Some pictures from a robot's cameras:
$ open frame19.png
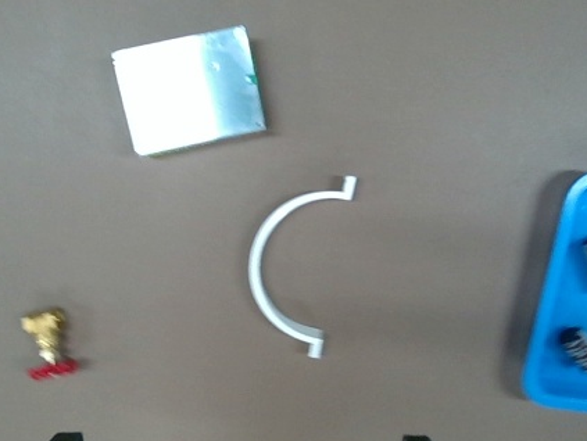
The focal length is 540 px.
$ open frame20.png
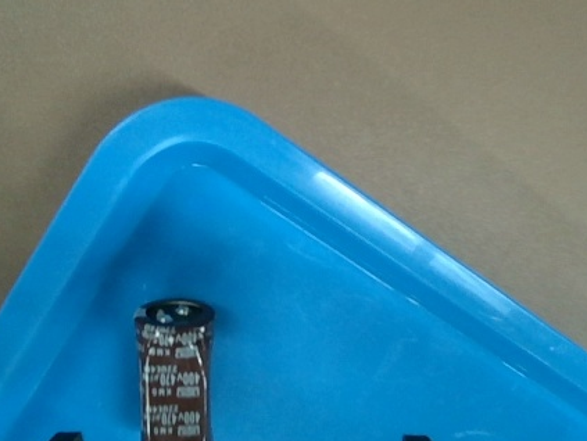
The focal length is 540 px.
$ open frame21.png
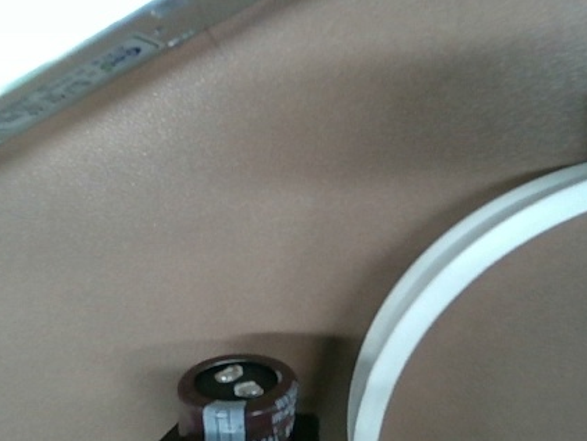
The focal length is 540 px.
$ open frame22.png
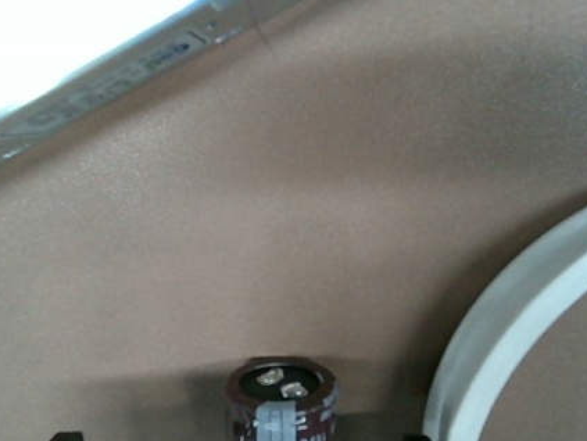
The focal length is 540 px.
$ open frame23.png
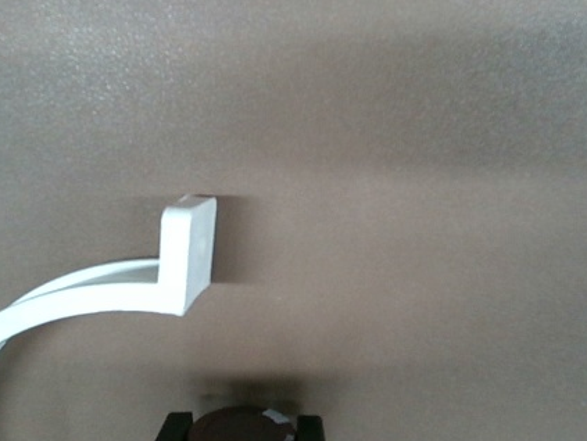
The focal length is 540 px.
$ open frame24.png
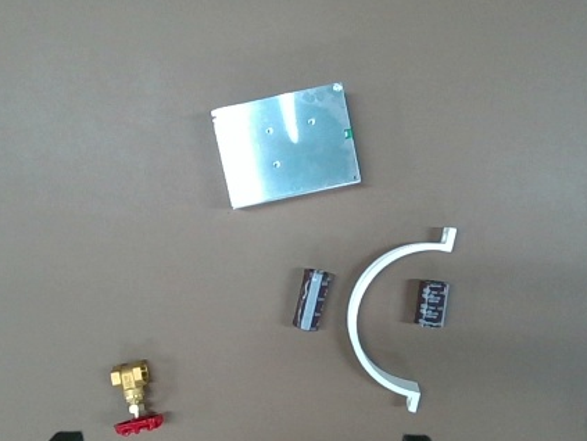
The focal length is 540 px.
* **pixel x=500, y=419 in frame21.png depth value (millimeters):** 162
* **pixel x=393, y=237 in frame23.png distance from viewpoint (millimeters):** 146
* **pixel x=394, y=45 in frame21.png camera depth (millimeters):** 144
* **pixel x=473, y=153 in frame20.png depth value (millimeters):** 222
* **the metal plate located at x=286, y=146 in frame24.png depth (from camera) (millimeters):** 536
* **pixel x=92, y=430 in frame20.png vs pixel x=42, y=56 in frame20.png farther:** pixel x=92, y=430 in frame20.png
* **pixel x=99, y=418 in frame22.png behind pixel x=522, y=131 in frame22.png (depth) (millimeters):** 21
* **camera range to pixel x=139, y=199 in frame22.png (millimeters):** 145
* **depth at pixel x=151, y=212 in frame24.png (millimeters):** 574
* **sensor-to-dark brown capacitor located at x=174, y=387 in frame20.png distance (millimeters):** 188
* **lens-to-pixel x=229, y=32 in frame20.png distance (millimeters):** 196
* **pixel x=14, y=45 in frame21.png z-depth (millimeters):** 113
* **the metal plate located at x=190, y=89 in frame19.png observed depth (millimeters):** 530
